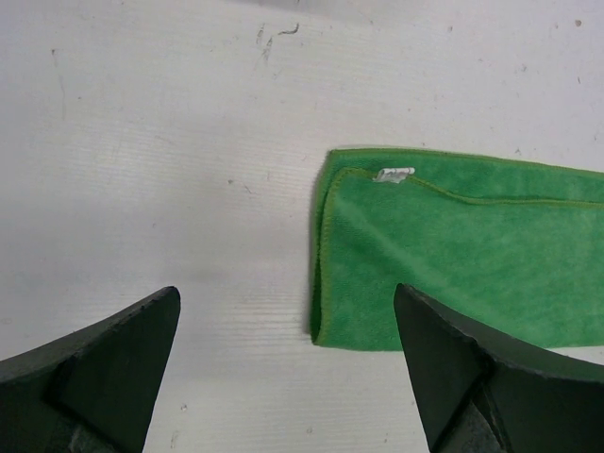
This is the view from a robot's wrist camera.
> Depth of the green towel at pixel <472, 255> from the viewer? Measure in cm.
29.4 centimetres
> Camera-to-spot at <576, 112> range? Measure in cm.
31.6 centimetres
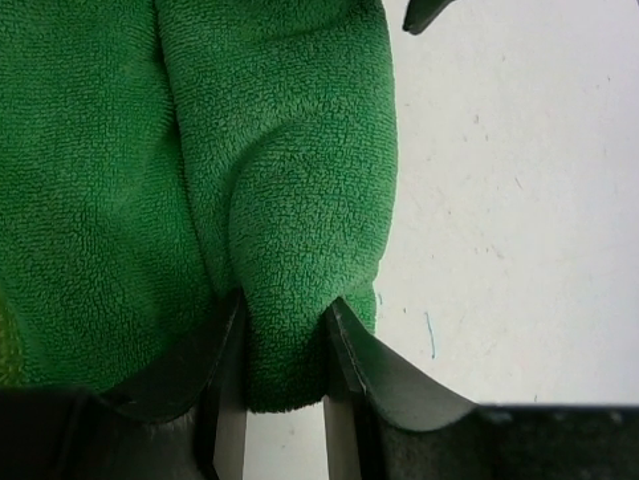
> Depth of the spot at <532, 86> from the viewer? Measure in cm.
38.0 centimetres
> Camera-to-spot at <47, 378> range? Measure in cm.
11.8 centimetres
